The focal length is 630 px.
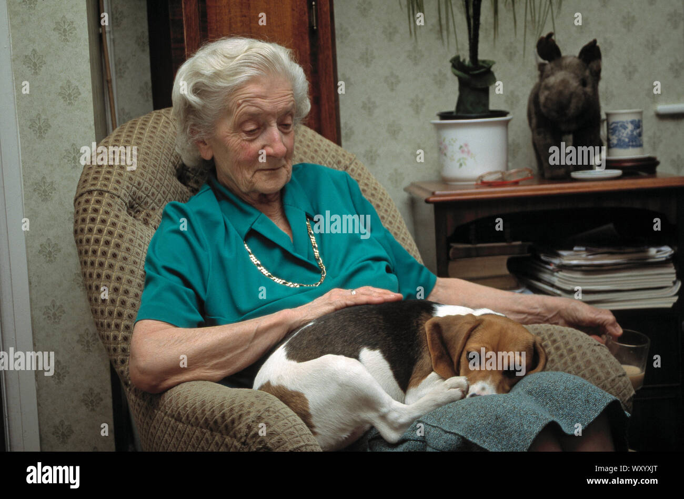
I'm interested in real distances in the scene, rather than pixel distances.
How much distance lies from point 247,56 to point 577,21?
1.55 m

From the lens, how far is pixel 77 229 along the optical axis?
54.4 inches

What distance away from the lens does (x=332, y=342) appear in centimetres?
113

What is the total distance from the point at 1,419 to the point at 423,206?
1.44m

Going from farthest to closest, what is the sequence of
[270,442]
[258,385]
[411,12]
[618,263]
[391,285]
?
[411,12]
[618,263]
[391,285]
[258,385]
[270,442]

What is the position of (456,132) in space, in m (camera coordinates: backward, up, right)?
(-2.01, 0.37, 0.37)

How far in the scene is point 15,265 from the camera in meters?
1.79

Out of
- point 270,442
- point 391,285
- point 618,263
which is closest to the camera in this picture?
point 270,442

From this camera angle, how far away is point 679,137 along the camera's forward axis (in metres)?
2.44

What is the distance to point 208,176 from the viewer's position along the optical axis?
1.56 metres

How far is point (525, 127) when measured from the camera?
242cm

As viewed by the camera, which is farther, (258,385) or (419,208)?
(419,208)

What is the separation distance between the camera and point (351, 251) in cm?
144

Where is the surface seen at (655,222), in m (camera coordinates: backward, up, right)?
(-2.02, 0.09, 1.00)

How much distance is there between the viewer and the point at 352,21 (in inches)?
90.4

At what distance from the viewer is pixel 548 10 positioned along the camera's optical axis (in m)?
2.34

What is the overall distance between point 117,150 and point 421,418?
960 millimetres

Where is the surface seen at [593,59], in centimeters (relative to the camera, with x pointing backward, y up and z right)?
(-204, 61, 82)

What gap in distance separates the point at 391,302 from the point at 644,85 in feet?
5.66

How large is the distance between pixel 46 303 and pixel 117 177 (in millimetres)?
617

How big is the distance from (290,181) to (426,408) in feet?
2.27

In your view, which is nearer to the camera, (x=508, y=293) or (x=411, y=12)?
(x=508, y=293)

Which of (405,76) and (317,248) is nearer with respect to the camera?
(317,248)
